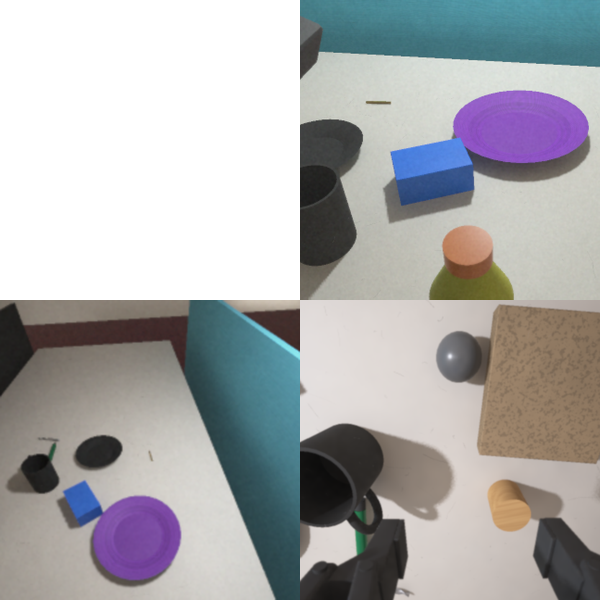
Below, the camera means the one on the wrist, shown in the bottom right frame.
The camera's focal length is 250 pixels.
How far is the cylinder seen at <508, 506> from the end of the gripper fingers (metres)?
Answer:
0.141 m.
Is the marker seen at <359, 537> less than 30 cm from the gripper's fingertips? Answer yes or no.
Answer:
Yes.
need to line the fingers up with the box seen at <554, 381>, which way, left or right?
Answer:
Right.
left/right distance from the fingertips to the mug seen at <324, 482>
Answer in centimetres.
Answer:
14.6 cm to the left.
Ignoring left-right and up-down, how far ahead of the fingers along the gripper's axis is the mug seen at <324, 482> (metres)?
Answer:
0.150 m.
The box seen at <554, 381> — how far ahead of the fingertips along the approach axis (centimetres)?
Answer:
13.3 cm.
